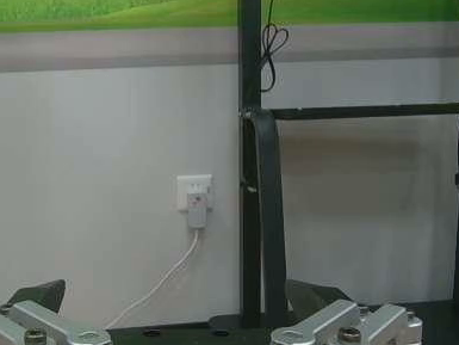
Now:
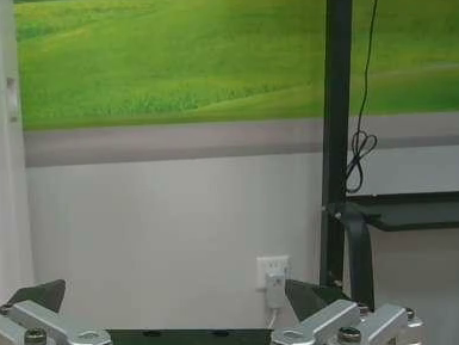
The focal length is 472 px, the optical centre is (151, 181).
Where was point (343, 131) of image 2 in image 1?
[256, 30]
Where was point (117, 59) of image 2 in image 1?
out of view
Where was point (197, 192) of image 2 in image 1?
[111, 105]
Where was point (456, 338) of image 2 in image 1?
[392, 267]
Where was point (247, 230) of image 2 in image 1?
[166, 147]
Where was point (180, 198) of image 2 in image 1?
[93, 111]
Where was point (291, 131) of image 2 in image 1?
[210, 41]
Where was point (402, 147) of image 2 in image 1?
[329, 60]
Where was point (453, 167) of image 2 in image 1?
[384, 83]
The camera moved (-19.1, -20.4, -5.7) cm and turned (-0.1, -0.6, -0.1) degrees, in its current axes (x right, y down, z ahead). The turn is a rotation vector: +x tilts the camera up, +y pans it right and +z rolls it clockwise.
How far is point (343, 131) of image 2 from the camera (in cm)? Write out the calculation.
Match in image 1: (256, 30)
Lens distortion: small
Without the rotation = (256, 30) rotated by (0.1, 0.6, 0.1) degrees = (262, 29)
Shift in y = 29 − 131 = -102 px
Pixels from centre = 29 − 181 = -152 px
Depth = (focal length × move down − pixels from centre × move ahead) / shift = (472 × (-20.4) − (-152) × (-5.7)) / (-102) = (-9628.8 − 866.4) / (-102) = -10495.2 / (-102) = 102.9 cm
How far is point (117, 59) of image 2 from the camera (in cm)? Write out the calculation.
Match in image 1: out of view, so can't triangulate
Estimated depth ≈ 107.2 cm
